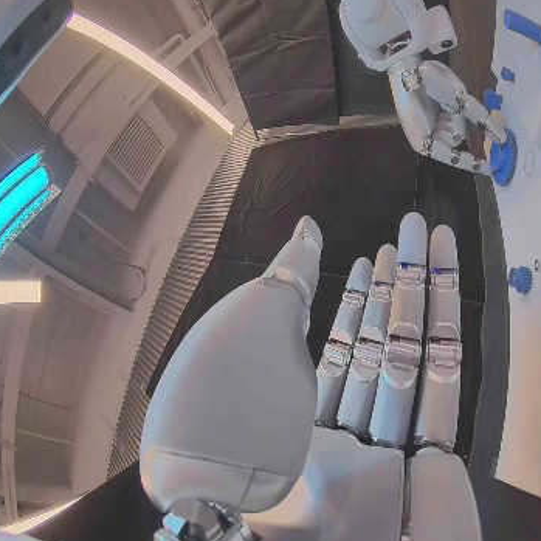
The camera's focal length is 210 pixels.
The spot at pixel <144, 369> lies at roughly 1290 millimetres from the camera.
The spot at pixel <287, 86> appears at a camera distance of 1068 millimetres.
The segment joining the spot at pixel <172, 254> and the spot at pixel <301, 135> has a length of 1204 millimetres.
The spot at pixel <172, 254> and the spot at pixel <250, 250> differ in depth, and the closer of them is the spot at pixel <250, 250>.
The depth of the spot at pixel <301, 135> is 1263 millimetres.
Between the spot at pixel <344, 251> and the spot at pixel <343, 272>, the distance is 72 millimetres.
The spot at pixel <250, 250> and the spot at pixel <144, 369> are 1031 millimetres apart.
